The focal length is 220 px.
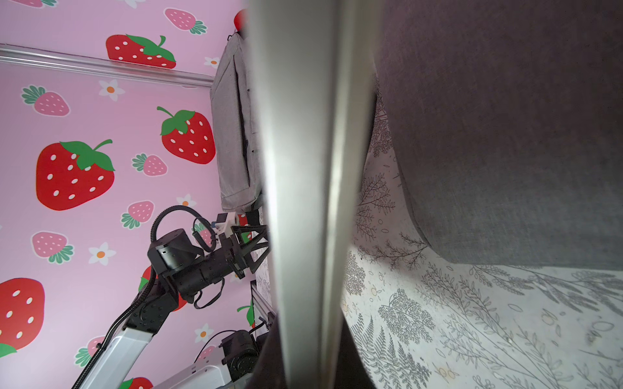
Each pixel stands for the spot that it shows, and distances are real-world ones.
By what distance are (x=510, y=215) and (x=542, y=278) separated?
5.4 cm

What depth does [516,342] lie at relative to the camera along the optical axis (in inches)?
6.45

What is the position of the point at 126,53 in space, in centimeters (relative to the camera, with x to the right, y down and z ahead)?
(-53.1, -37.5, 63.9)

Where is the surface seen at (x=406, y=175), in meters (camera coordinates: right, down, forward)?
(0.091, -0.013, 0.202)

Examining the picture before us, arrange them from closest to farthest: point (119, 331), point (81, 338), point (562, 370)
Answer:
point (562, 370) < point (119, 331) < point (81, 338)

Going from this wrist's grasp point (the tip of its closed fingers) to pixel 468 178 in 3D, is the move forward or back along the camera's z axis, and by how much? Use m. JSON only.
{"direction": "forward", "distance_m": 0.059}

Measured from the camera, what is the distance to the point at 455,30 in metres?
0.149

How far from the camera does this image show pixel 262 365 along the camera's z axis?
6.2cm

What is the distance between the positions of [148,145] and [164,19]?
0.357 m

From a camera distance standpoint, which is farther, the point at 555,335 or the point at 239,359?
the point at 239,359

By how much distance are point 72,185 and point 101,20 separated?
1.385ft

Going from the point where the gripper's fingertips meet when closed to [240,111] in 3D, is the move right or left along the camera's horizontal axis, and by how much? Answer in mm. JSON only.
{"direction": "left", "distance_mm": 164}

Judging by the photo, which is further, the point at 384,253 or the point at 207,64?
the point at 207,64

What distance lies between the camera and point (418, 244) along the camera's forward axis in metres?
0.226

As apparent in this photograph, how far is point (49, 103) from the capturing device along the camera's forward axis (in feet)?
2.003

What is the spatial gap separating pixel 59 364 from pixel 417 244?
974 mm

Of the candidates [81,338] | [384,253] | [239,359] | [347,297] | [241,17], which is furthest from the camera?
[81,338]

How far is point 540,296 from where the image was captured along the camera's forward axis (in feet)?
0.494

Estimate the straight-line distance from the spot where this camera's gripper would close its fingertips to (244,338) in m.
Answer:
0.536

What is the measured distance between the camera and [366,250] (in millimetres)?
293

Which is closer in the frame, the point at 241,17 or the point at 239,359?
the point at 239,359

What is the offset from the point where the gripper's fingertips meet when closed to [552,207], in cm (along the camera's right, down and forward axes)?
(13.6, -4.2, 2.6)

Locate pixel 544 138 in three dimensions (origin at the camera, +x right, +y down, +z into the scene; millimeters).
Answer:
(130, -26, 119)

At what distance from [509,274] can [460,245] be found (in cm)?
4.1

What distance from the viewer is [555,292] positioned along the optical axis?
0.144 meters

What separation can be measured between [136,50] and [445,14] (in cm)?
80.2

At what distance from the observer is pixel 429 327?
0.224 meters
